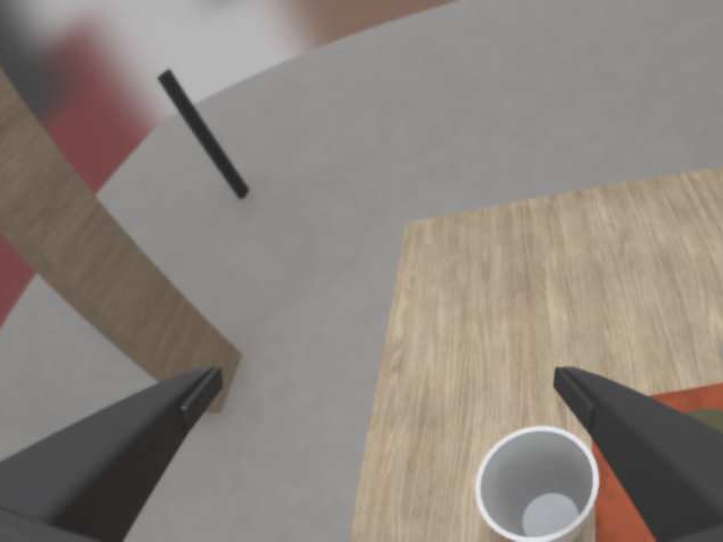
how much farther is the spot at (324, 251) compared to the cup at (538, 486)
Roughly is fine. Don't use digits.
one hundred forty-seven centimetres

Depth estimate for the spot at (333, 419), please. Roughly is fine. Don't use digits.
one hundred twenty-one centimetres

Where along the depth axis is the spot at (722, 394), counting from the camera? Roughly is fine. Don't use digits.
twenty-nine centimetres

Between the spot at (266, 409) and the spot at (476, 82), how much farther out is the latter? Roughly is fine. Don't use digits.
ninety-three centimetres

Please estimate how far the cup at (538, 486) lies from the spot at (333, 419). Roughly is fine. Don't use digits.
ninety-seven centimetres

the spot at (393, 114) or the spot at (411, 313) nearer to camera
the spot at (411, 313)

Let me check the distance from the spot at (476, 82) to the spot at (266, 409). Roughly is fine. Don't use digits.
one hundred ninety-four centimetres

